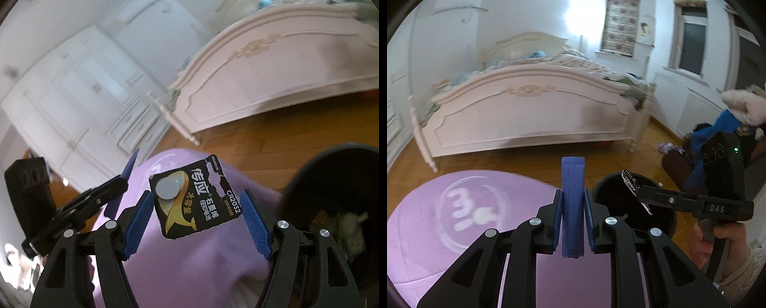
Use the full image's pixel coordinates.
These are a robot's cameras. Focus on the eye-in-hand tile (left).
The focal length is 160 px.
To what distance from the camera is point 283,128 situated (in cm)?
89.5

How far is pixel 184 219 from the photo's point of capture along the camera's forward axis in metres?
0.11

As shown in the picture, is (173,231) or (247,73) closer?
(173,231)

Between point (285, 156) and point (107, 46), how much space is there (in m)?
3.07

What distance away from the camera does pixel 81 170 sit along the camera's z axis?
1.75 m

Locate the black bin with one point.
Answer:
(346, 214)

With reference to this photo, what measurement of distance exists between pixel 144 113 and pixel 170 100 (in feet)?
4.29

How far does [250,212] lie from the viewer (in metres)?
0.10

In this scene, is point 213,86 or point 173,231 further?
point 213,86

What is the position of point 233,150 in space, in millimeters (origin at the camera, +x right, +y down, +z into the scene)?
(332, -22, 1135)

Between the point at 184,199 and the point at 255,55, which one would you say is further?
the point at 255,55

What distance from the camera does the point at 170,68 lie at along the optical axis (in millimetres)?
2568

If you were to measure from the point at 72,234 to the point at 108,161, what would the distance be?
2.22m

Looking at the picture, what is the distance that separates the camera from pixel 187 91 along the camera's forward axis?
1.09 metres

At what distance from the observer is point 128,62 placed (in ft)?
7.51

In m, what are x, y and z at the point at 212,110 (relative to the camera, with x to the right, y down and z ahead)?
(0.172, -0.335, 1.153)

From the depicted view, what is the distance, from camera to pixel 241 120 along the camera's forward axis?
1.31 meters

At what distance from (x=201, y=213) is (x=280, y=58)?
858 mm

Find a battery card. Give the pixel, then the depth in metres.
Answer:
(196, 199), 0.120 metres
